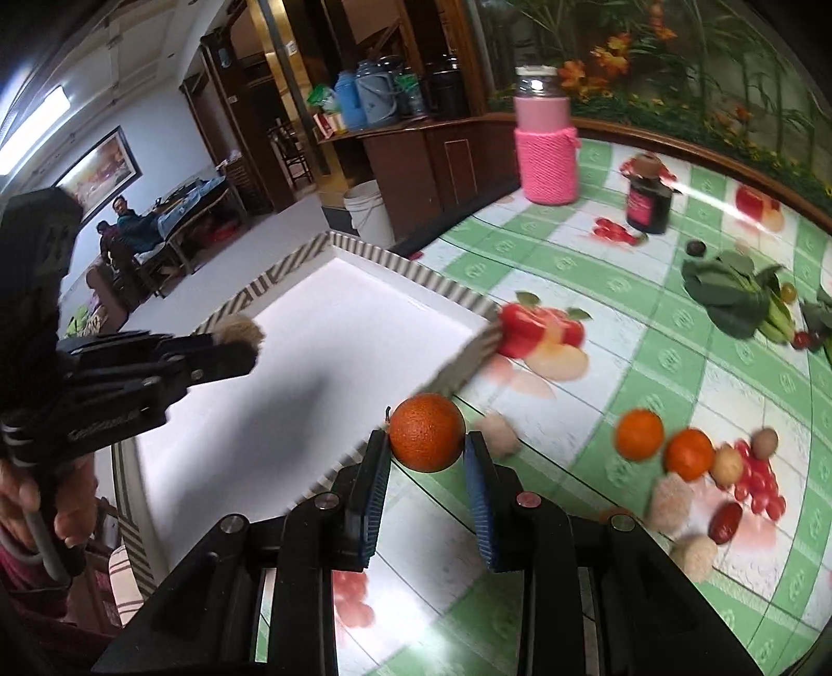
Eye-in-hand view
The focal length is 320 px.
If the pink knit-covered bottle at (546, 151) and the orange at (428, 440) swapped places, would the pink knit-covered bottle at (546, 151) look bigger to the camera afterward?
yes
If the camera moved only as far as the orange at (428, 440) is away, would it still fall short of the pink knit-covered bottle at (546, 151)?
yes
Picture a shutter sliding up over the image from the bottom. Which gets covered first: the pink knit-covered bottle at (546, 151) or the orange at (428, 440)?
the orange
